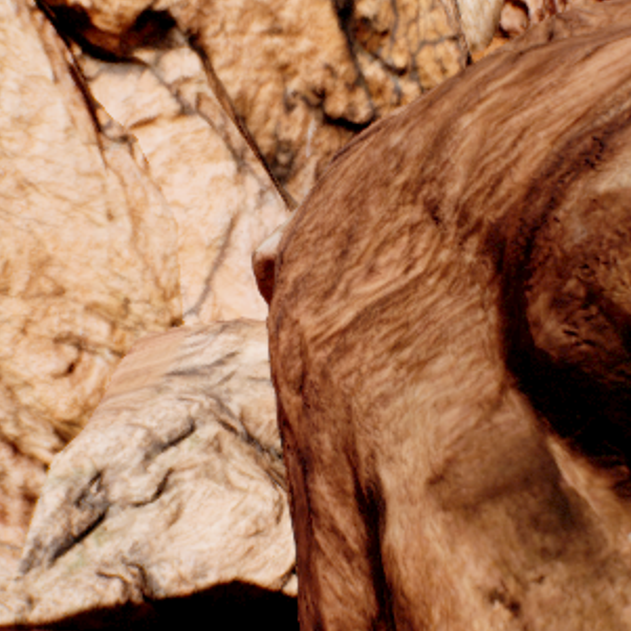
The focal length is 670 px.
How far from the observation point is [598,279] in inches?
145

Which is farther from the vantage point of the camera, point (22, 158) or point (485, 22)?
point (485, 22)

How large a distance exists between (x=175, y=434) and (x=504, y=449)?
44.1 feet

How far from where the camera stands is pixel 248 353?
60.4 ft

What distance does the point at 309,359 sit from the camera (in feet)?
21.4

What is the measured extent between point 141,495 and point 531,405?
13827 millimetres

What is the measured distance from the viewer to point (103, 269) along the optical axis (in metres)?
21.4

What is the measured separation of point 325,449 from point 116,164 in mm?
18714

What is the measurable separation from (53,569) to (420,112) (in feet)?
43.4

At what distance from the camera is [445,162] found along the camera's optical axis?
621cm

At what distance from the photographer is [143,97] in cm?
2419

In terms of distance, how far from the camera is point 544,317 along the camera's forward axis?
13.4ft

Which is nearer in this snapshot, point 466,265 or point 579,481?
point 579,481

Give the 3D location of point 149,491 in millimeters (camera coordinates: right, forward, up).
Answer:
(-3884, 16567, -4187)

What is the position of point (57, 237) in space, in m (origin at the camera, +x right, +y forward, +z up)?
(-7.63, 20.77, 2.36)

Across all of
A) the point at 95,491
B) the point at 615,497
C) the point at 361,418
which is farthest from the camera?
the point at 95,491

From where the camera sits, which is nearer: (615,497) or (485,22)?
(615,497)

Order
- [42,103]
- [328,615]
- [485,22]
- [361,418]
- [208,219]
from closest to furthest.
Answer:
[361,418] < [328,615] < [42,103] < [208,219] < [485,22]

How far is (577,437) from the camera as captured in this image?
13.6 feet

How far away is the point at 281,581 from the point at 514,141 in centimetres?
1554

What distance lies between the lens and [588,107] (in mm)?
5042

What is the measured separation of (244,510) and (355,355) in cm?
1200

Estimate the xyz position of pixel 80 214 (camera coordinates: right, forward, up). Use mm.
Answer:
(-7133, 21260, 3138)
